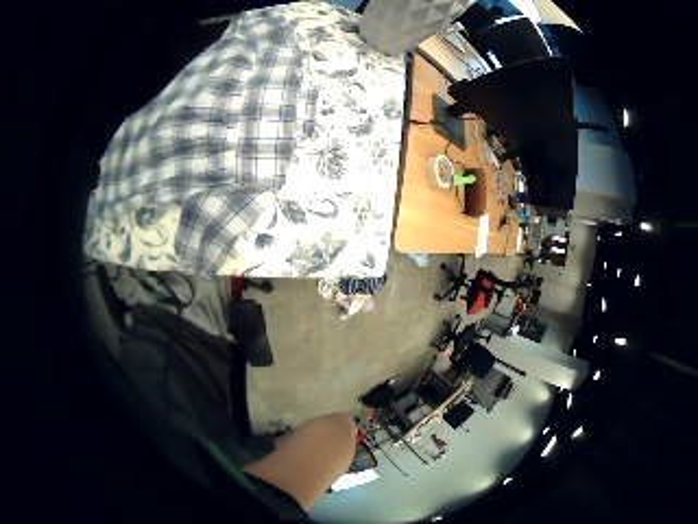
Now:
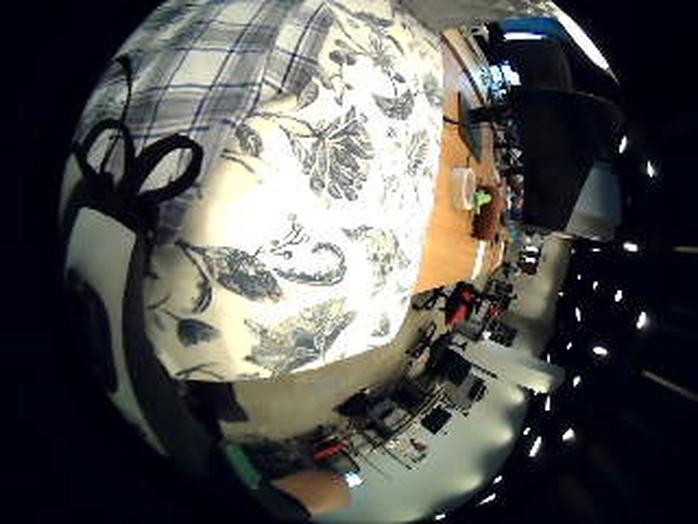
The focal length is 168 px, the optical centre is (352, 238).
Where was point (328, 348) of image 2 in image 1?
[331, 262]
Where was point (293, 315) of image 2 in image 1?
[312, 235]
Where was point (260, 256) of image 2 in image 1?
[299, 203]
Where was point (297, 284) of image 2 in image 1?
[314, 216]
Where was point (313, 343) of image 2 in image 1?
[322, 256]
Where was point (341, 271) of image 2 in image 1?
[336, 213]
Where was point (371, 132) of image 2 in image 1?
[348, 146]
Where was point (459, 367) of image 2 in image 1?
[483, 361]
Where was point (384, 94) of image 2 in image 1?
[353, 124]
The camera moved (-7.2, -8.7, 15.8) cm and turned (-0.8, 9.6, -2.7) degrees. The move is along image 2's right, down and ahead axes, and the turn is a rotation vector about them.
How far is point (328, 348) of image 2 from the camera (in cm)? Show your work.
Same point in image 1: (331, 262)
Lens distortion: too large to triangulate
Depth by eye ≈ 17.4 cm
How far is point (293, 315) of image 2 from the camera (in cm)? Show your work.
Same point in image 1: (312, 235)
Lens distortion: too large to triangulate
Depth by eye ≈ 14.0 cm
